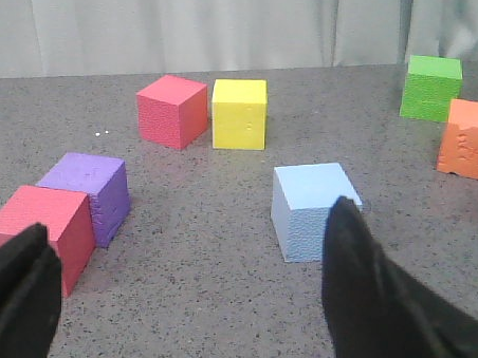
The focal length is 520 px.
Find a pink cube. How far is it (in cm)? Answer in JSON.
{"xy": [172, 104], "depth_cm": 57.5}
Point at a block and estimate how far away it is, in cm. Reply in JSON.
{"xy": [306, 190], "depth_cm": 43.3}
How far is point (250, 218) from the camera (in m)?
0.497
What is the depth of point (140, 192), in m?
0.536
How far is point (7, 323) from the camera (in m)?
0.085
